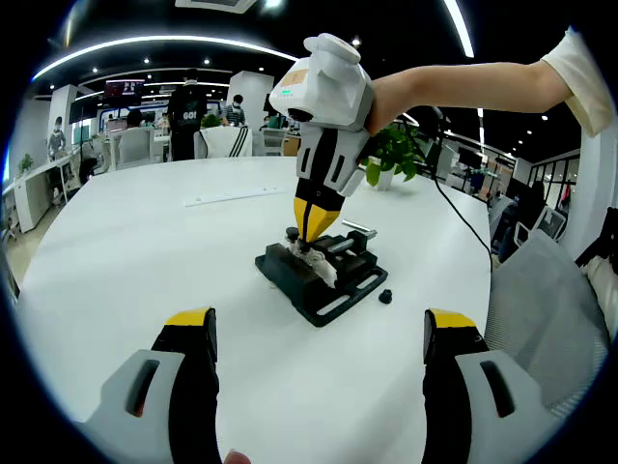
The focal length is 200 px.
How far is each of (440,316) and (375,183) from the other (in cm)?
76.4

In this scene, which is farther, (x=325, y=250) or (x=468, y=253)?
(x=468, y=253)

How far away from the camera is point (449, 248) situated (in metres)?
0.429

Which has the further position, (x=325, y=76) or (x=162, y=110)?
(x=162, y=110)

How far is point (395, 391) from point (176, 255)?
329 millimetres

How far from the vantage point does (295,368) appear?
15.1cm

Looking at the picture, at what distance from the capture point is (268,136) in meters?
3.265

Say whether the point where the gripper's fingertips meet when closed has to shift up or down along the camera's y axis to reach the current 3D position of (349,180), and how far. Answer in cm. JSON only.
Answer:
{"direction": "up", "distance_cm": 10.0}

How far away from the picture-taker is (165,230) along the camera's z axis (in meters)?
0.305

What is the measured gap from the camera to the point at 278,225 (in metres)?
0.400

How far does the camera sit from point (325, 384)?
140 mm

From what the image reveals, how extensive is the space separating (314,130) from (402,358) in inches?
10.33

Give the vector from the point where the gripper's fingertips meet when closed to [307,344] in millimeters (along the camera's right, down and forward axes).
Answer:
(-12, 60, 62)

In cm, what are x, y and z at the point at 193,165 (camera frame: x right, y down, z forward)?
(-56.3, -27.2, 78.8)

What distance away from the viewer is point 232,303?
0.207 m

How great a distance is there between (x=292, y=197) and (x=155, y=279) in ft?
1.364

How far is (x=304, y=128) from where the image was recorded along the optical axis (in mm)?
209

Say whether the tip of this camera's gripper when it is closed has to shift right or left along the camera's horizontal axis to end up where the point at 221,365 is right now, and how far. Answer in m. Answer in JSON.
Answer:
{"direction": "left", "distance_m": 0.088}

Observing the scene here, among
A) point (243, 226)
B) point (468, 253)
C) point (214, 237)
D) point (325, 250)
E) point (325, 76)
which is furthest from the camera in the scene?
point (468, 253)

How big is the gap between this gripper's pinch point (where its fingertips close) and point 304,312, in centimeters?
10.3

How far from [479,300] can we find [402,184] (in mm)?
941

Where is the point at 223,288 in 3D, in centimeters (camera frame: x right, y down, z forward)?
(-11.4, 7.8, 22.5)

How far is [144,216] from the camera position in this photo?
0.329 metres

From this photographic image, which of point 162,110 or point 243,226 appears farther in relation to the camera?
point 162,110

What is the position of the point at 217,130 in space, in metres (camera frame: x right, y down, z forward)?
(-0.574, -0.548, 1.001)

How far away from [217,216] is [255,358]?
1.039ft

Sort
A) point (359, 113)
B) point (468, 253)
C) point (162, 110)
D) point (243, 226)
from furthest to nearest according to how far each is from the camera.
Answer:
1. point (162, 110)
2. point (468, 253)
3. point (243, 226)
4. point (359, 113)
